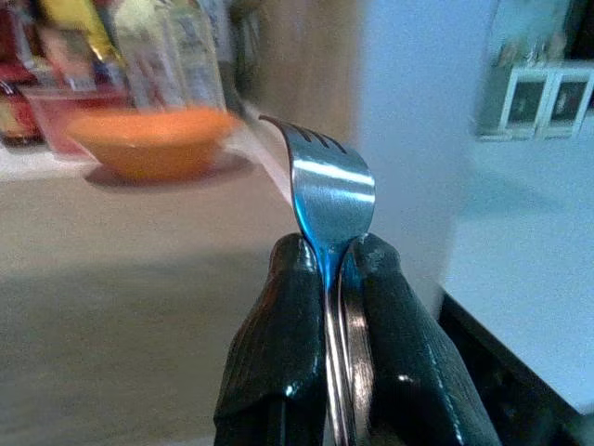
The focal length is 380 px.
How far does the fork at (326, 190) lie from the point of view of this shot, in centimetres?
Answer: 10.4 cm
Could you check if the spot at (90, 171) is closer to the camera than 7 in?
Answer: no
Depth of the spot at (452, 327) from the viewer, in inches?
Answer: 13.6 in
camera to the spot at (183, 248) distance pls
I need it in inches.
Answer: 10.6 in
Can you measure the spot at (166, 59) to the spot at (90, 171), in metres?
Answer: 0.199 m
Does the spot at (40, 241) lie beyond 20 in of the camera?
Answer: no
